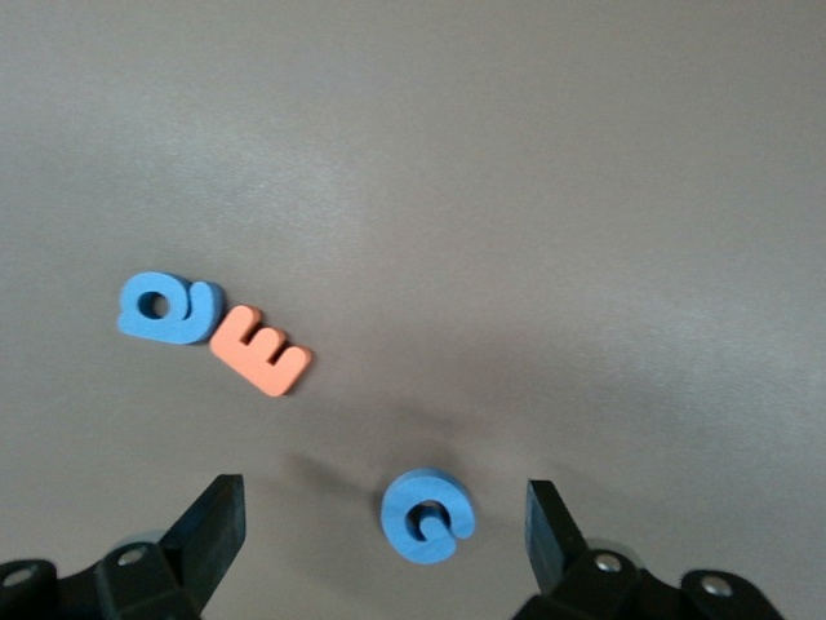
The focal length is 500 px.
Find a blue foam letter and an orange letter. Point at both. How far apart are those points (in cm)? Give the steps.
Blue foam letter: pixel (190, 319), depth ≈ 17.4 cm
Orange letter: pixel (251, 354), depth ≈ 17.4 cm
Gap across the image ≈ 2.4 cm
Depth gap = 17.4 - 17.4 = 0.0 cm
Distance = √(gap across the image² + depth gap²) = √(2.4² + 0.0²) = 2.4 cm
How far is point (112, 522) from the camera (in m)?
0.187
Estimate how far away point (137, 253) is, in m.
0.180
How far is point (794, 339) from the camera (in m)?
0.176
